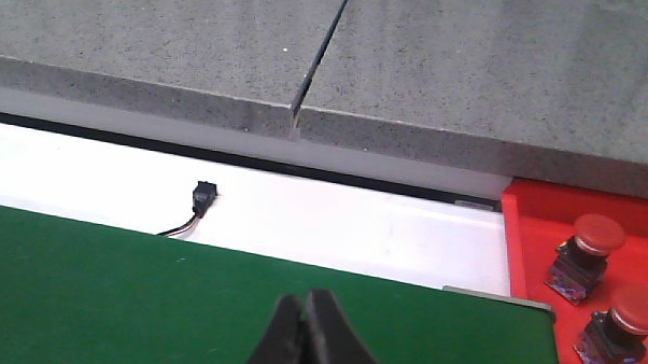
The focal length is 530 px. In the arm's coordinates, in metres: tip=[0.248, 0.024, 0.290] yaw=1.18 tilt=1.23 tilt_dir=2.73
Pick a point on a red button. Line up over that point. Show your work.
Red button: pixel (601, 234)
Where the gripper would land: below the image
Gap right in the image ~ 0.239 m
Gap up in the image ~ 0.231 m
Image right, in the arm's axes = (cos(yaw), sin(yaw)) = (cos(1.18), sin(1.18)) = (0.381, 0.925)
Image up, in the arm's axes = (-sin(yaw), cos(yaw)) = (-0.925, 0.381)
Move = gap right * image right + gap up * image up = 0.239 * (0.381, 0.925) + 0.231 * (-0.925, 0.381) = (-0.123, 0.309) m
Goal = tip + move = (0.248, 0.024) + (-0.123, 0.309) = (0.125, 0.333) m
Distance to move = sqrt((-0.123)**2 + 0.309**2) = 0.333 m
Lined up already (within 0.02 m)? 0.333 >= 0.02, so no
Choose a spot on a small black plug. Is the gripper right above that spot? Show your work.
Small black plug: pixel (207, 191)
Where the gripper would land: below the image
Gap right in the image ~ -0.090 m
Gap up in the image ~ 0.342 m
Image right, in the arm's axes = (cos(yaw), sin(yaw)) = (cos(1.18), sin(1.18)) = (0.381, 0.925)
Image up, in the arm's axes = (-sin(yaw), cos(yaw)) = (-0.925, 0.381)
Move = gap right * image right + gap up * image up = -0.090 * (0.381, 0.925) + 0.342 * (-0.925, 0.381) = (-0.351, 0.047) m
Goal = tip + move = (0.248, 0.024) + (-0.351, 0.047) = (-0.103, 0.071) m
Distance to move = sqrt((-0.351)**2 + 0.047**2) = 0.354 m
Lined up (within 0.02 m)? 0.354 >= 0.02, so no
